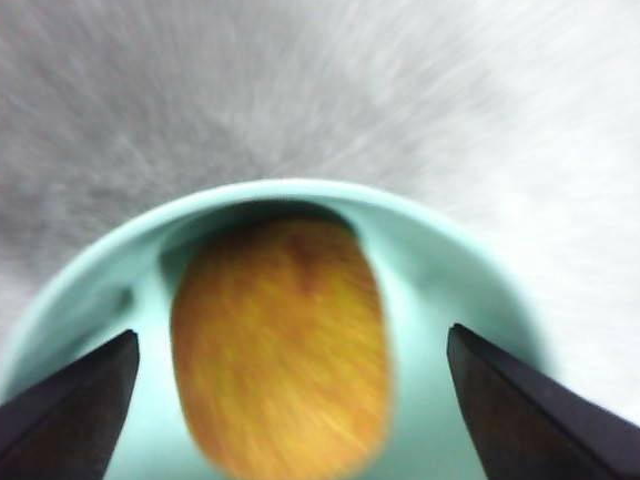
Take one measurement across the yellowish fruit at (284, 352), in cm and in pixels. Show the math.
Physical size: about 5.2 cm
Edge pixels: (175, 370), (386, 337)
Size in pixels = sqrt((386 - 175)^2 + (370 - 337)^2) = 214 px
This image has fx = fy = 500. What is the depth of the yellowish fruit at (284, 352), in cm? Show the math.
Distance from the camera = focal length * physical size / size in pixels = 500 * 5.2 / 214 = 12.1 cm
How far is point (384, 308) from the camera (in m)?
0.127
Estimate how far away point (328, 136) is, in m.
0.148
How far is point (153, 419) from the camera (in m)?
0.156
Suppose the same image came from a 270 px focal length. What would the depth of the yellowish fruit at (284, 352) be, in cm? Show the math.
Distance from the camera = focal length * physical size / size in pixels = 270 * 5.2 / 214 = 6.6 cm
